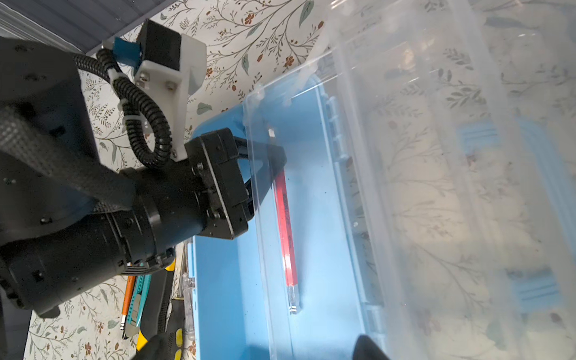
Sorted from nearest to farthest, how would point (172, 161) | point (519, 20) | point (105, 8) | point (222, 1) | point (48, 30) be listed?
point (172, 161)
point (519, 20)
point (222, 1)
point (105, 8)
point (48, 30)

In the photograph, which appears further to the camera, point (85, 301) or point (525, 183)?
point (85, 301)

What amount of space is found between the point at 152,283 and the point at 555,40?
1.540 feet

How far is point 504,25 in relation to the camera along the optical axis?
251 millimetres

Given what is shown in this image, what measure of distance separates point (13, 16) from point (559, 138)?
931 mm

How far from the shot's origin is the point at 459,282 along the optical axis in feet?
0.728

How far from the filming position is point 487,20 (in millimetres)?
257

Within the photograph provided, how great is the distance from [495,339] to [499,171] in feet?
0.380

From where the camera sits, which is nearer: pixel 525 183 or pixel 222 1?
pixel 525 183

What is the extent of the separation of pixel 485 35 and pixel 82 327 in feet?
2.151

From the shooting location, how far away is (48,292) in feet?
0.397

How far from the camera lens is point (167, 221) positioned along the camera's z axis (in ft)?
0.535

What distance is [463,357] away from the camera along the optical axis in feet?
0.688

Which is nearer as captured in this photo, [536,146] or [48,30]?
[536,146]

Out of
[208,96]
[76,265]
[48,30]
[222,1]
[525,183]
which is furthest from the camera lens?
[48,30]

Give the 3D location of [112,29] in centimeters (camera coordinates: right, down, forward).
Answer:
(-41.6, -33.1, 62.0)

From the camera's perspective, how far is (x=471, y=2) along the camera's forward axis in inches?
10.53

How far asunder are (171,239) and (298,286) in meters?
0.138

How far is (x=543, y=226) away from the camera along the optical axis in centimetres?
20.9

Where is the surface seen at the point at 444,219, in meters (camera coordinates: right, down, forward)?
(0.126, 0.031, 0.236)

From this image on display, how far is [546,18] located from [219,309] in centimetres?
35.5

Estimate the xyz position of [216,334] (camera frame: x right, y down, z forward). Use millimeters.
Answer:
(-69, 138, 246)

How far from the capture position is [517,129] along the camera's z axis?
0.753 ft
